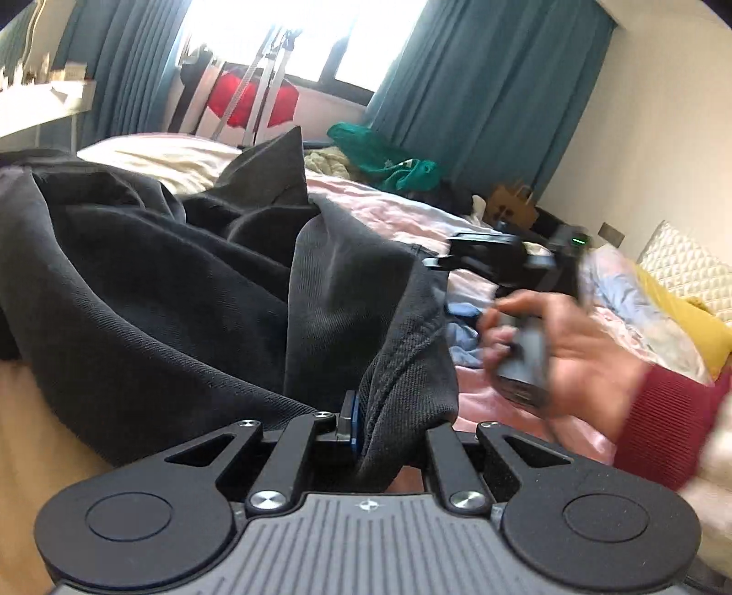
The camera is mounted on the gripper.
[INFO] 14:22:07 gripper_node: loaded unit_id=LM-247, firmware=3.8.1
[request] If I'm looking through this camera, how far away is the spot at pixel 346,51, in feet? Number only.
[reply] 4.9
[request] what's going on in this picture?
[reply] A black gripper is holding up a piece of dark ribbed fabric over a bed in a bright room, while a hand on the right holds a blurry black device.
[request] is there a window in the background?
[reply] Yes, there is.
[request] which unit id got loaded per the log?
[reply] The unit id is LM-247.
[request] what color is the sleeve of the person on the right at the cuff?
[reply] The cuff is dark red.
